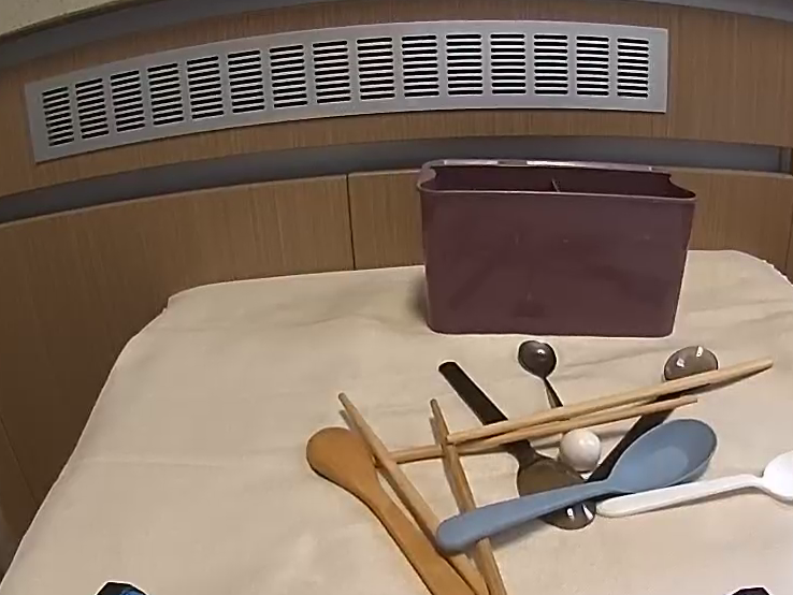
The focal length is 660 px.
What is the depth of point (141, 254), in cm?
57.8
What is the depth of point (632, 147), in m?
0.554
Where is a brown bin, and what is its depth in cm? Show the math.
Location: (556, 252)
Opposite edges: (422, 247), (687, 251)
Apparent size = √((687 − 422)² + (251 − 247)²) = 265 px
Actual size ≈ 17.9 cm
Depth = focal length × actual size ÷ apparent size = 660 × 17.9 ÷ 265 = 44.6 cm
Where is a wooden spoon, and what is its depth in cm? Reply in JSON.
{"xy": [394, 521], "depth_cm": 29.5}
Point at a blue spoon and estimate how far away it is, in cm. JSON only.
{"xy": [582, 494], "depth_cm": 29.5}
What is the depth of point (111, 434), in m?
0.379
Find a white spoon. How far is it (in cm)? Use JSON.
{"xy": [727, 485], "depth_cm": 29.9}
